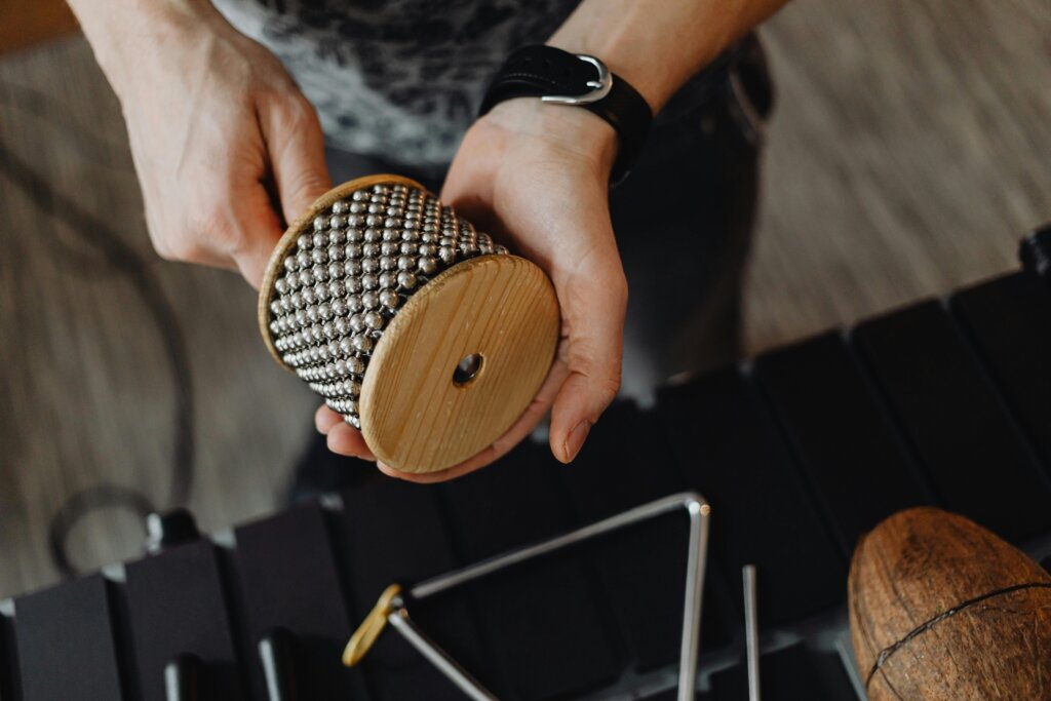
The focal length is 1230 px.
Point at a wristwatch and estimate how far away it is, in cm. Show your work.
Pixel: (575, 91)
Edge pixels: (506, 62), (649, 129)
Size in the image = √((649 - 506)² + (129 - 62)²) = 158 px
True size ≈ 6.0 cm
Distance from the camera = focal length · true size / size in the image = 1230 · 6.0 / 158 = 46.7 cm
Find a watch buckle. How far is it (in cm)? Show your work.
Pixel: (593, 84)
Edge pixels: (543, 101), (609, 71)
Size in the image = √((609 - 543)² + (101 - 71)²) = 72 px
True size ≈ 2.7 cm
Distance from the camera = focal length · true size / size in the image = 1230 · 2.7 / 72 = 46.1 cm
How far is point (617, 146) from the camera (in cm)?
48.0
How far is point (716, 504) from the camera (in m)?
0.49
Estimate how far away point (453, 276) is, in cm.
39.3
